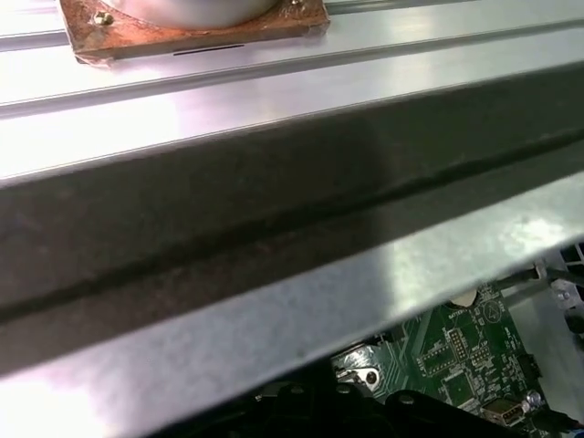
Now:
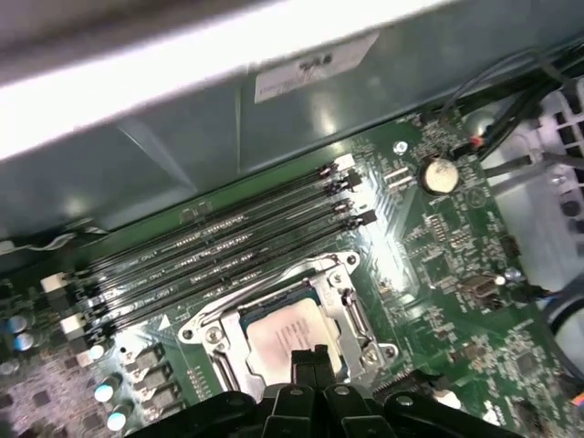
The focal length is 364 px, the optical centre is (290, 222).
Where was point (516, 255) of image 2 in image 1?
[537, 377]
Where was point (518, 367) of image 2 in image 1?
out of view
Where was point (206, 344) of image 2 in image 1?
out of view
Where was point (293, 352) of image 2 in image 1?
out of view
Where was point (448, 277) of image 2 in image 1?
[470, 400]
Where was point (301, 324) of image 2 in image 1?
out of view
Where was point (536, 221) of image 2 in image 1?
[545, 337]
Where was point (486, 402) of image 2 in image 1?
out of view
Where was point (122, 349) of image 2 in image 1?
out of view
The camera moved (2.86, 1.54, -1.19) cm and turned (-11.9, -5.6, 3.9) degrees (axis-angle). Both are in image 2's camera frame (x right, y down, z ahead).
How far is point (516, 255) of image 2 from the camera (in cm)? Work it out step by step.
Match in image 1: (537, 377)
Lens distortion: small
Corrected for the turn = (537, 377) rotated by (11.9, 5.6, -3.9) degrees = (583, 284)
Shift in x = 583 - 516 = 67 px
Pixels from centre = 583 - 290 = 293 px
Depth = (focal length * move right - pixels from centre * move ahead) / shift = (364 * 2.86 - 293 * (-1.19)) / 67 = (1041.04 - (-348.67)) / 67 = 1389.71 / 67 = 20.7 cm
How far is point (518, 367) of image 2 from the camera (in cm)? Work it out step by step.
Match in image 1: out of view, so can't triangulate
Depth by eye: about 21.2 cm
